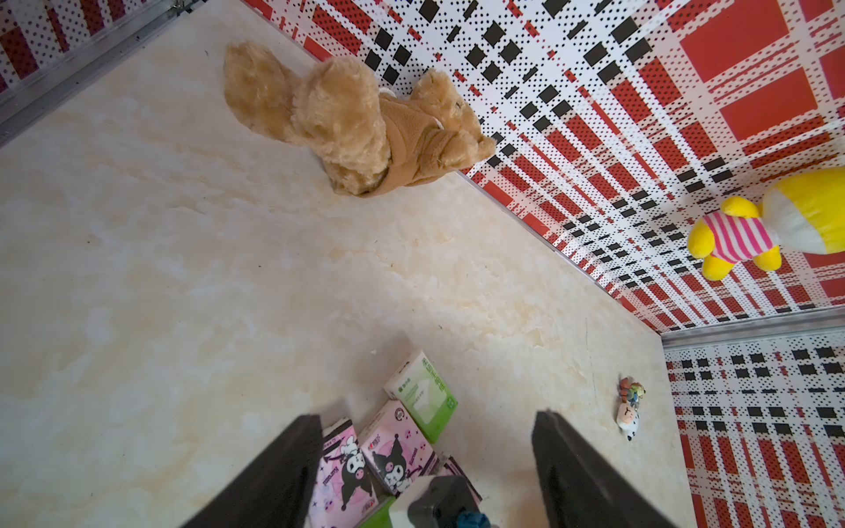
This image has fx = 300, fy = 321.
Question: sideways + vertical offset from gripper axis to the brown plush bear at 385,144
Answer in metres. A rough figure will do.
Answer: left: 0.04m and up: 0.05m

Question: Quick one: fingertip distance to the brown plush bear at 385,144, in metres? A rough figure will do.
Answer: 0.25m

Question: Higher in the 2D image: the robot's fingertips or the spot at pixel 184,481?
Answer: the robot's fingertips

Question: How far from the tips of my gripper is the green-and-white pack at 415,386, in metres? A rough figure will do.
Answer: 0.23m

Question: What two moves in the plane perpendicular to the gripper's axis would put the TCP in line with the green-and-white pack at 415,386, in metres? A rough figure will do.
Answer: left: 0.01m and down: 0.16m

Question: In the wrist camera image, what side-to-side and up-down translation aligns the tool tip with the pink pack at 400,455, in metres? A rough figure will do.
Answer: left: 0.02m and down: 0.20m

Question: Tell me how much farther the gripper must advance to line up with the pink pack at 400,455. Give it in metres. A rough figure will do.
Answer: 0.11m

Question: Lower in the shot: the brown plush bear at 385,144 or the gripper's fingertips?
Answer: the gripper's fingertips

